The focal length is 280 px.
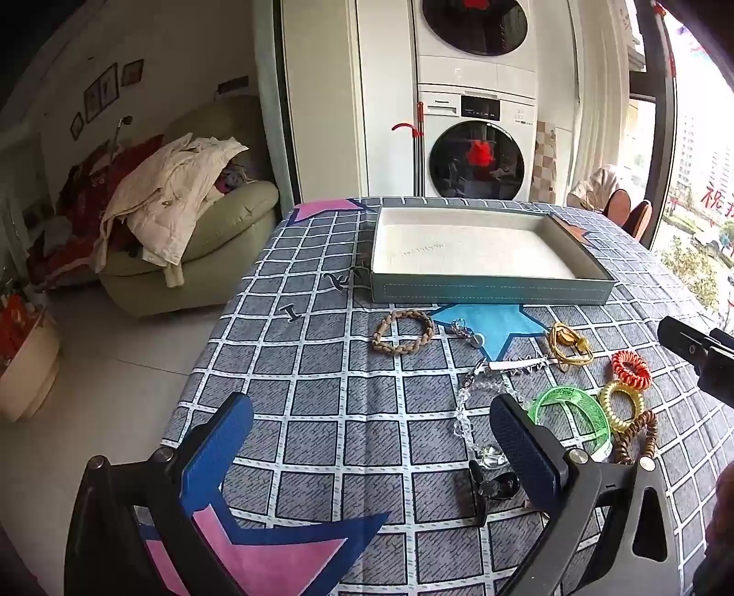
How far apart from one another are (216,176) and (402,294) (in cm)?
104.8

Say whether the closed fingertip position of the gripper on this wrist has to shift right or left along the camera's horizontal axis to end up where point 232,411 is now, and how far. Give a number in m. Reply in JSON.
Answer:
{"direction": "left", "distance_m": 0.048}

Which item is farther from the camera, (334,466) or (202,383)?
(202,383)

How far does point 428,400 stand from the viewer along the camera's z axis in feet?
0.645

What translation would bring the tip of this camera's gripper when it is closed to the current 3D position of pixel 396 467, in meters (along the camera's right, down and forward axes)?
(0.017, 0.062, 0.028)

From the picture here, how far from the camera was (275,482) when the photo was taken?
15.5 centimetres

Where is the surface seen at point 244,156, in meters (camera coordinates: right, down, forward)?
(-0.582, -0.732, 1.076)

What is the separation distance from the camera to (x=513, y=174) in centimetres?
117.9

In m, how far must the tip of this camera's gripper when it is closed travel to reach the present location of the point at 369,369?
0.093

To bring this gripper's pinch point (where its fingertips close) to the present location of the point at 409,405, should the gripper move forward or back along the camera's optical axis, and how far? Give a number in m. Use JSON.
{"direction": "forward", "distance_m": 0.064}

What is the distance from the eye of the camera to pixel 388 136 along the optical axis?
46.65 inches

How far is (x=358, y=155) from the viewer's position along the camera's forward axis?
3.271 feet

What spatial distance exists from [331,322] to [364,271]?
0.093 meters

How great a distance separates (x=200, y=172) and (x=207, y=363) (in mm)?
978

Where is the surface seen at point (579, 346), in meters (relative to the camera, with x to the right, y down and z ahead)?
(0.198, 0.031, 0.213)

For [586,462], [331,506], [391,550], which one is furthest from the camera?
[331,506]

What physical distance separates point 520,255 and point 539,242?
0.077 meters

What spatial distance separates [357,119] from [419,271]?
0.916m

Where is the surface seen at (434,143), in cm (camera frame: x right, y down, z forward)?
(30.4, -80.9, 114.6)

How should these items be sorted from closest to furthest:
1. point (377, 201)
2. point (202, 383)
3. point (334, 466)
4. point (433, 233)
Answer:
point (334, 466), point (202, 383), point (433, 233), point (377, 201)

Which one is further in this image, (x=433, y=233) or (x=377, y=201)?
(x=377, y=201)

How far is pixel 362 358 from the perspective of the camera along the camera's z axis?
23.2cm

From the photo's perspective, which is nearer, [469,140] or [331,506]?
[331,506]

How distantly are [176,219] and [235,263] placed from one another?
284mm

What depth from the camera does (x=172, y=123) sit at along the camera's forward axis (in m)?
1.118

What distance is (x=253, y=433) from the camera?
0.184 meters

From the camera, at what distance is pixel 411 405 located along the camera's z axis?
194 millimetres
